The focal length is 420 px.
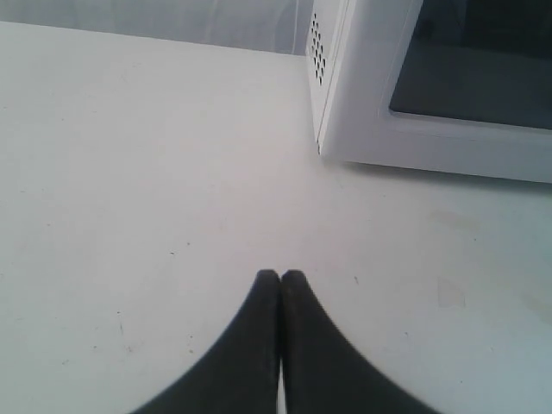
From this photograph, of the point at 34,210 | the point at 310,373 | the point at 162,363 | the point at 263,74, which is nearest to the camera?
the point at 310,373

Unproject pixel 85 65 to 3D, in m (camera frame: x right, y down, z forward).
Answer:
(-0.251, -0.163, 0.570)

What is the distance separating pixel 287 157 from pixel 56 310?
0.261 metres

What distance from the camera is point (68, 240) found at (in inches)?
12.32

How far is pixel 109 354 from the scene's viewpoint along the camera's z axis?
0.245 metres

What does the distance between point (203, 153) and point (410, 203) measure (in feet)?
0.693

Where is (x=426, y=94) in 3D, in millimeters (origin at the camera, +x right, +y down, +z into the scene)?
(128, -79, 361)

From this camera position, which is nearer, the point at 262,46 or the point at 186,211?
the point at 186,211

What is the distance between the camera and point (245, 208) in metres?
0.371

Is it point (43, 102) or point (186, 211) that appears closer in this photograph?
point (186, 211)

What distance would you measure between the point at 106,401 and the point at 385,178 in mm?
320

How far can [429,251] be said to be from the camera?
1.175 ft

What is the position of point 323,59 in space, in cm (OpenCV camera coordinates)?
(5.2, -13.6, 44.9)

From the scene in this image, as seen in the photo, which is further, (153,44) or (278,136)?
(153,44)

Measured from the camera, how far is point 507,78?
1.146 ft

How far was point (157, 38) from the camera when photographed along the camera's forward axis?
729 mm

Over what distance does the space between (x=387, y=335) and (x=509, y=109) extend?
0.738 feet

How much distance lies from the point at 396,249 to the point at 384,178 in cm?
10.6

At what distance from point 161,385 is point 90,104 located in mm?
352

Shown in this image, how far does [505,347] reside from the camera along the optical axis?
0.948 feet

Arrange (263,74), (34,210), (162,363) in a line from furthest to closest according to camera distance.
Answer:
(263,74), (34,210), (162,363)

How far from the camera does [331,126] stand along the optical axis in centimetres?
39.2

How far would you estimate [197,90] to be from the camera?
1.817 ft
